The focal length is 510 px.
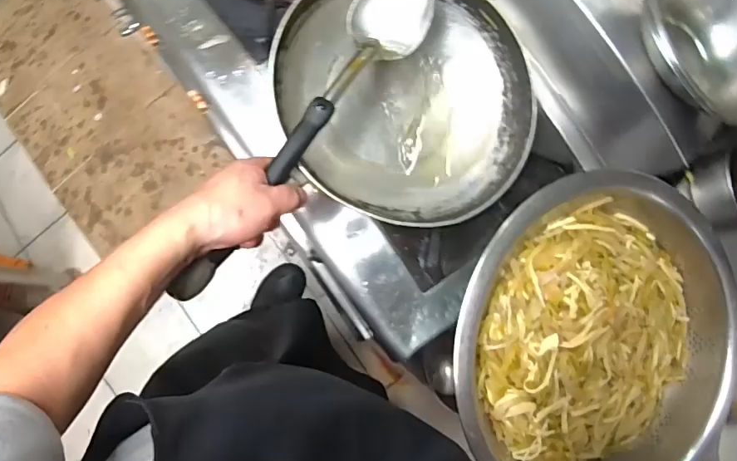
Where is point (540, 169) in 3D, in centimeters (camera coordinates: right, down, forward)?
(24.7, -8.9, 69.9)

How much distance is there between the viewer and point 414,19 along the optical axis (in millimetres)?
495

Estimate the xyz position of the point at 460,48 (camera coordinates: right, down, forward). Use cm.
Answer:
(11.4, -21.3, 56.9)

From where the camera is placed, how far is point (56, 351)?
29.6 centimetres

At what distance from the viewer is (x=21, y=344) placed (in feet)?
0.95

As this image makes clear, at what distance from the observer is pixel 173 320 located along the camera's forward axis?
51.08 inches

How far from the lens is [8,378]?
0.27 metres

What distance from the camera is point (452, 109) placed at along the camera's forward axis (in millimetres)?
588

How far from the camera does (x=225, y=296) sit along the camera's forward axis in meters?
1.31

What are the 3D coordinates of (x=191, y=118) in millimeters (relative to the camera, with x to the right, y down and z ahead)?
(-494, -328, 1377)

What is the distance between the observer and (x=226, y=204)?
40.1 cm

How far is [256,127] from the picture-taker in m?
0.63
